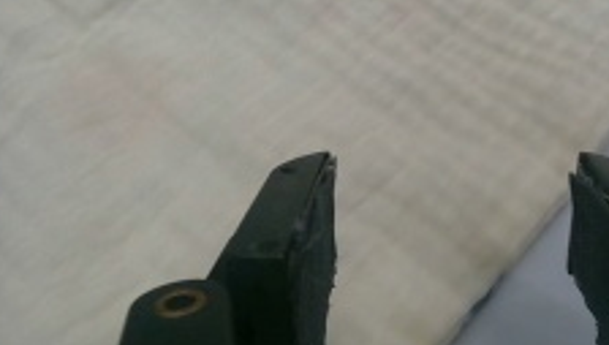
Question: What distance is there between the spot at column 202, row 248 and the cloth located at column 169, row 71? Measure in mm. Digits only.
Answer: 61

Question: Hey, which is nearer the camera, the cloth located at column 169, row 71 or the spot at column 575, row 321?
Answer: spot at column 575, row 321

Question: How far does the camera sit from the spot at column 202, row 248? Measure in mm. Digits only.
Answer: 158

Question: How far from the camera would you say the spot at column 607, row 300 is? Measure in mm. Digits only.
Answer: 80

